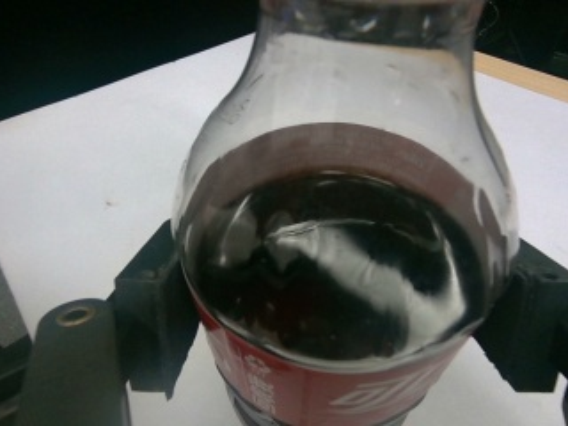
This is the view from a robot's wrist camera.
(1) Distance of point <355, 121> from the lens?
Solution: 6.1 cm
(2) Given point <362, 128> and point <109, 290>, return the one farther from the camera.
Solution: point <109, 290>
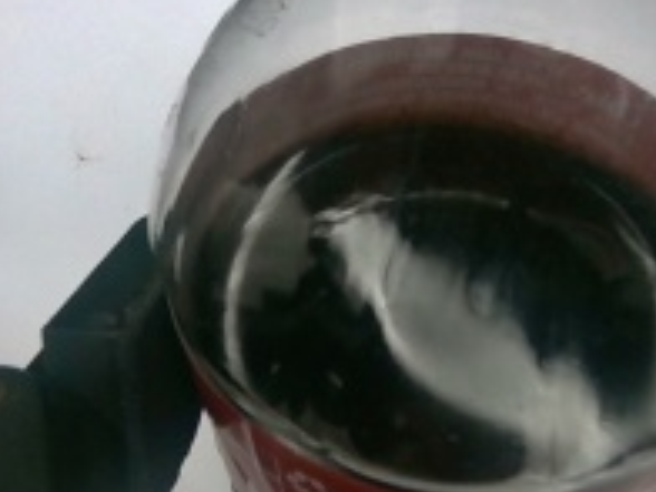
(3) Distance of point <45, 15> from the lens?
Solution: 37.3 cm
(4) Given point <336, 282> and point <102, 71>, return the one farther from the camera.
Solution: point <102, 71>
